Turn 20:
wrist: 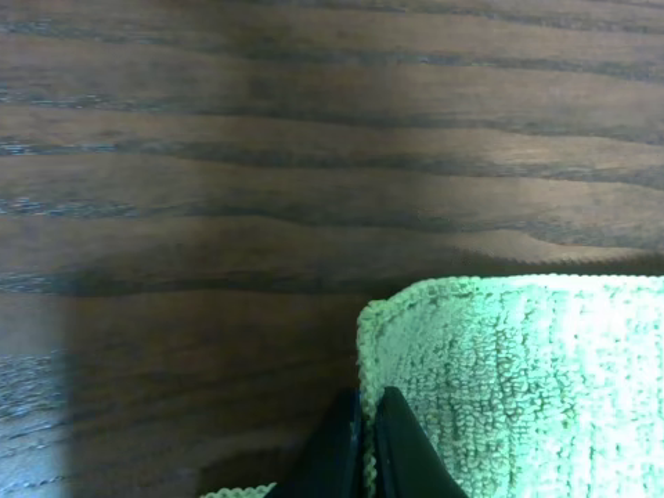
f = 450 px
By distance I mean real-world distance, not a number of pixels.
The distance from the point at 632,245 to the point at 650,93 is 45 millimeters.
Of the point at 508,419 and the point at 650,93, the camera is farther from the point at 650,93.
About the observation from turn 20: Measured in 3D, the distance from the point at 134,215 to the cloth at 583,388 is 107 millimeters.
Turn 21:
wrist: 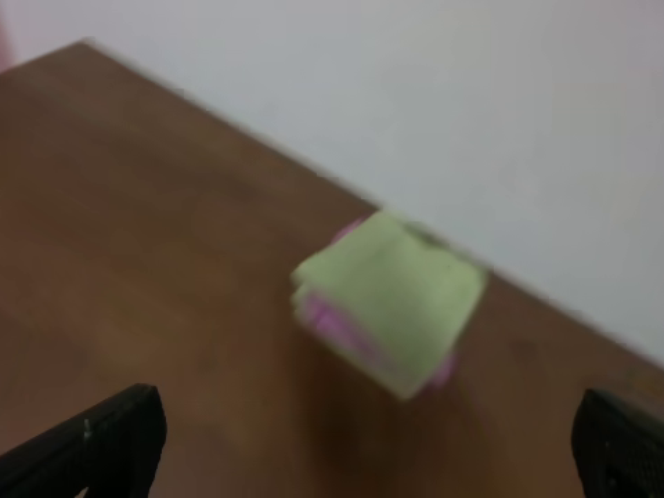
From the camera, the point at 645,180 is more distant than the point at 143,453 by 384 millimeters.
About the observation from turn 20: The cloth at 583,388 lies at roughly 104 millimeters from the camera.
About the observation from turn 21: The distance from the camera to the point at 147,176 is 541 millimeters.
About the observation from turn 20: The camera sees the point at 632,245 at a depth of 118 millimeters.
